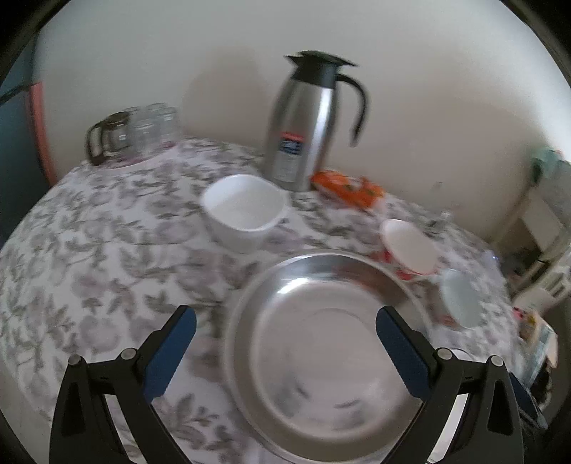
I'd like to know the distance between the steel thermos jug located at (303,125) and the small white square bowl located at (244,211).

17.9 centimeters

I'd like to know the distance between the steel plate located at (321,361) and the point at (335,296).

7.9 centimeters

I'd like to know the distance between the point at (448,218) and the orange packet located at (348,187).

22.9 centimeters

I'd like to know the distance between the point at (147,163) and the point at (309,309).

45.3 centimeters

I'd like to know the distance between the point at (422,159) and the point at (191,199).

55.9 centimeters

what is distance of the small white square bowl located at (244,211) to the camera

35.7 centimeters

